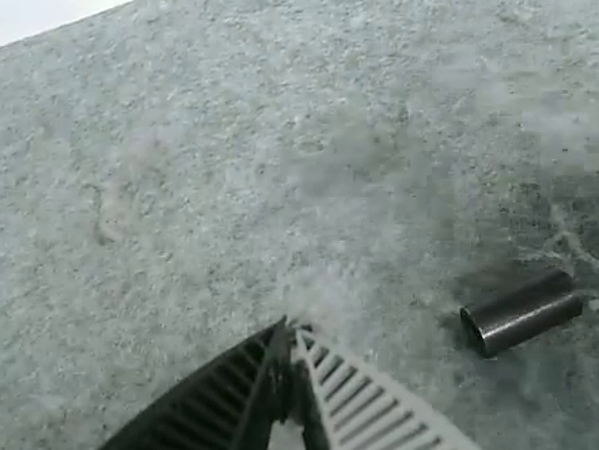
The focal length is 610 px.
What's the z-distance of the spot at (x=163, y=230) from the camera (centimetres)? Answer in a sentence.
The spot at (x=163, y=230) sits about 26.8 cm away.

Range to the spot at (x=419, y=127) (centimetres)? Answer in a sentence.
It's about 26.5 cm away.

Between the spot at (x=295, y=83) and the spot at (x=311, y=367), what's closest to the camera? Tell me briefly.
The spot at (x=311, y=367), it seems.

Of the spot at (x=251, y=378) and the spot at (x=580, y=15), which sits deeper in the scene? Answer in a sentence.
It's the spot at (x=580, y=15).

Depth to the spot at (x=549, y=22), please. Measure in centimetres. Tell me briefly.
About 28.4 cm from the camera.

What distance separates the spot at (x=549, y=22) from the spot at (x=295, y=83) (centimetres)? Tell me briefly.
Roughly 12.3 cm in a straight line.

